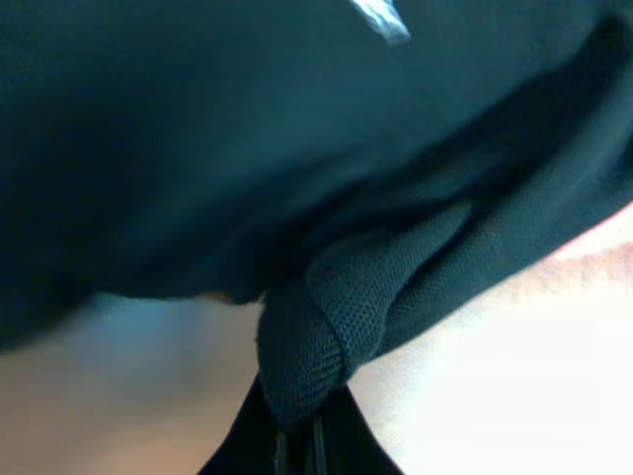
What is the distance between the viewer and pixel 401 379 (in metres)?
0.172

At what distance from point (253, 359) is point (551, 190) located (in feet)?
0.434

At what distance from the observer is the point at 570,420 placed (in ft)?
0.547

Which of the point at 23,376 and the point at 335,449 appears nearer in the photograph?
the point at 335,449

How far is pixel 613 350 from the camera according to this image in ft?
0.554

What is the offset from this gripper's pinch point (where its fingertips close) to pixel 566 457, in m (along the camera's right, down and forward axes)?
(0.099, 0.049, 0.070)

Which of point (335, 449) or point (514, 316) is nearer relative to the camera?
point (335, 449)

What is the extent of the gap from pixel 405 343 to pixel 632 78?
12.7 cm

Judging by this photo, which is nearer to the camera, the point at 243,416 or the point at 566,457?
the point at 243,416

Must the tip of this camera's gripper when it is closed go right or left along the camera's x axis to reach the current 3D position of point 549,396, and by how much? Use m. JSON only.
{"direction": "right", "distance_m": 0.094}

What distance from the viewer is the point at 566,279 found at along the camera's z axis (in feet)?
0.569

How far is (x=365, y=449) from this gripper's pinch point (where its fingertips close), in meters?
0.036

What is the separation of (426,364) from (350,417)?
0.112 m

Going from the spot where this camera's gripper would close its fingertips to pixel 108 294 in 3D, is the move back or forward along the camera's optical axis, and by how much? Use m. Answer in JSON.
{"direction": "forward", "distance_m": 0.087}

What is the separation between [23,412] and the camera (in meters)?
0.180

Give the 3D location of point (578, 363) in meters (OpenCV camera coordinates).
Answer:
(0.101, 0.049, 0.169)

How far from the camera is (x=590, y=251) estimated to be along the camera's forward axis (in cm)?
17.4

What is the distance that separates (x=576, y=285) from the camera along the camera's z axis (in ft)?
0.567

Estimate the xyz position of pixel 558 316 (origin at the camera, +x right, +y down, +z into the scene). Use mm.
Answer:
(95, 31, 172)

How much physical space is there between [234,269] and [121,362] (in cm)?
6.6

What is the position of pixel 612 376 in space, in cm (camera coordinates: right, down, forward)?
(11.3, 5.3, 16.8)

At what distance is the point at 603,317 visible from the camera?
171mm

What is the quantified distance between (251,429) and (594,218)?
0.161 metres

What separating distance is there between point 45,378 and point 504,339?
0.194 meters

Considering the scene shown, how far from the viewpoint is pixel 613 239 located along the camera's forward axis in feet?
0.566
